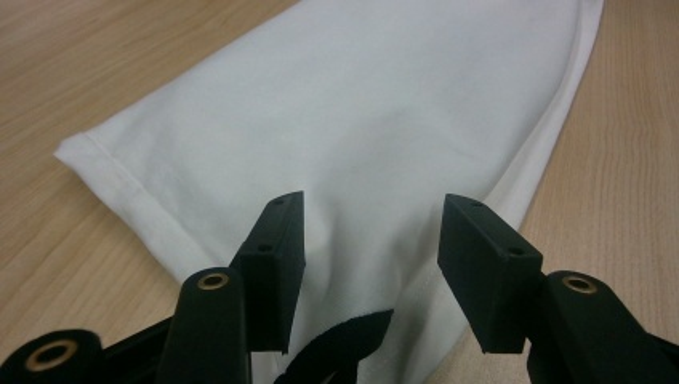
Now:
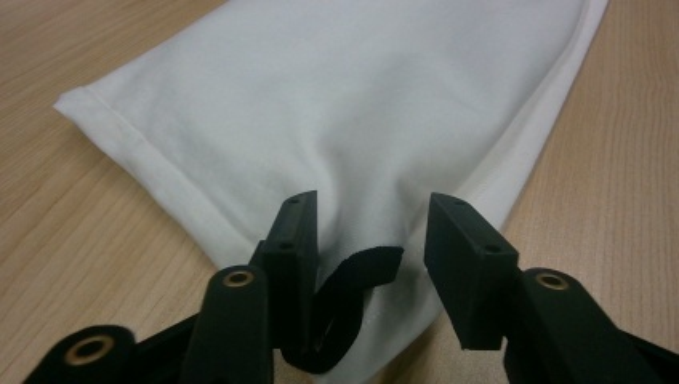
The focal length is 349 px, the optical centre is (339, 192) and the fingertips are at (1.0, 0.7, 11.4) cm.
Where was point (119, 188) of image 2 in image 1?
[116, 235]
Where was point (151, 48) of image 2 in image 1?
[151, 88]
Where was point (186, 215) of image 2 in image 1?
[180, 266]
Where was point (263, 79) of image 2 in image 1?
[261, 122]
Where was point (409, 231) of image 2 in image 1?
[402, 286]
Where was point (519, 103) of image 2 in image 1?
[514, 150]
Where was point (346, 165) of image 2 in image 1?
[342, 215]
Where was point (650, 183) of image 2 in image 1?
[639, 230]
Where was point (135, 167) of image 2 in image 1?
[131, 216]
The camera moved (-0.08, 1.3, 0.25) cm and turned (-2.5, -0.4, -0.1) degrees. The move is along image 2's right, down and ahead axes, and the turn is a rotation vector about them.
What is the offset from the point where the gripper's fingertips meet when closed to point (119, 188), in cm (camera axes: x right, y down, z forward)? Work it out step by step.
Match in image 1: (116, 235)
Lens distortion: small
Without the rotation = (116, 235) rotated by (2.5, 0.4, 0.1) degrees = (120, 219)
Parallax in y = 219 - 188 = 31 px
Pixels from centre = 219 - 192 = 27 px
Depth = (focal length × move down - pixels from centre × move ahead) / parallax = (349 × 1.3 - 27 × 0.25) / 31 = (453.7 - 6.75) / 31 = 446.95 / 31 = 14.4 cm
Right of the camera = (x - centre x) × depth / focal length = (119 - 339) × 14.4 / 349 = -9.1 cm
Down from the camera = (y - centre y) × depth / focal length = (188 - 192) × 14.4 / 349 = -0.2 cm
From the fingertips = (right, down, depth) - fingertips = (-9.1, -0.2, 14.4) - (1.0, 0.7, 11.4) = (-10.1, -0.9, 3.0) cm
Between the fingers? no
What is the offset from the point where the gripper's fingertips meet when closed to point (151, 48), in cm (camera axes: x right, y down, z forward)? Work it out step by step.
Match in image 1: (151, 88)
Lens distortion: small
Without the rotation = (151, 88) rotated by (2.5, 0.4, 0.1) degrees = (152, 71)
Parallax in y = 71 - 48 = 23 px
Pixels from centre = 71 - 192 = -121 px
Depth = (focal length × move down - pixels from centre × move ahead) / parallax = (349 × 1.3 - (-121) × 0.25) / 23 = (453.7 - (-30.25)) / 23 = 483.95 / 23 = 21.0 cm
Right of the camera ≈ -11.4 cm
Down from the camera ≈ -8.8 cm
From the fingertips = (right, down, depth) - fingertips = (-11.4, -8.8, 21.0) - (1.0, 0.7, 11.4) = (-12.4, -9.5, 9.6) cm
Between the fingers? no
